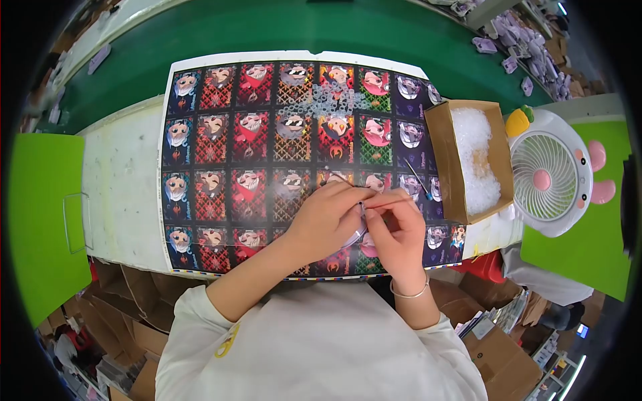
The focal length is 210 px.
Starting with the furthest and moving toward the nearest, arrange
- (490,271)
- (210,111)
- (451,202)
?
(490,271) > (451,202) > (210,111)

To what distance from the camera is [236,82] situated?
0.273m

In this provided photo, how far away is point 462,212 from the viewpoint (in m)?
0.280

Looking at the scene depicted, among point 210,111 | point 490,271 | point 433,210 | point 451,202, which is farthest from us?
point 490,271

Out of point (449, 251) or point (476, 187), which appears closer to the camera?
point (476, 187)

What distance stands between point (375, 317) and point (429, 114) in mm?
335

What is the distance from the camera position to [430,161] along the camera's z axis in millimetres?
325

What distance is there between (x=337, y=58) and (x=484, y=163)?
14.29 inches

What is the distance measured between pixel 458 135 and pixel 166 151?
501 millimetres

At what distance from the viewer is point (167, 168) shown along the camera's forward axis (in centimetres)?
27.0

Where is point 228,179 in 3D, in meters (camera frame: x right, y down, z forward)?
(-0.148, -0.040, 0.293)

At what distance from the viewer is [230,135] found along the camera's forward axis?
0.285 meters

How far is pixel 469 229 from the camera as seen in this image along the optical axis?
348 millimetres

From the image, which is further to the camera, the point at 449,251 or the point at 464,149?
the point at 449,251

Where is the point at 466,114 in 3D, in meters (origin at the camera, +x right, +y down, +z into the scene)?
(0.257, -0.164, 0.277)

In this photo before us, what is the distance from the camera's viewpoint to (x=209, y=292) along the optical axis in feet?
0.855

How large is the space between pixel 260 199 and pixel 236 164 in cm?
6.8

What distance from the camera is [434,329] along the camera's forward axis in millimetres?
273

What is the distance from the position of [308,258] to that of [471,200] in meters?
0.293

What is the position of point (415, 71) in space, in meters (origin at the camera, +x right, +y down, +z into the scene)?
(0.170, -0.248, 0.294)

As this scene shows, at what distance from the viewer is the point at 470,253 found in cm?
35.6

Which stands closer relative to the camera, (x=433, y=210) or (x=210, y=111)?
(x=210, y=111)

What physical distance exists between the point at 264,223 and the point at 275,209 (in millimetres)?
29
